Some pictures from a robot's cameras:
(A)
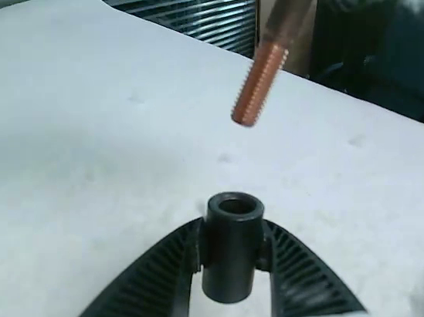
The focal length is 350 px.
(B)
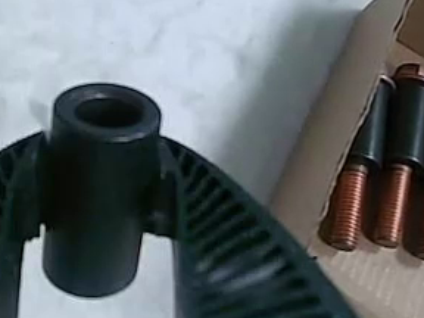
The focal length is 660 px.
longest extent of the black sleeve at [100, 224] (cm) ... 4
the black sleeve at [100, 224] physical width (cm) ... 3
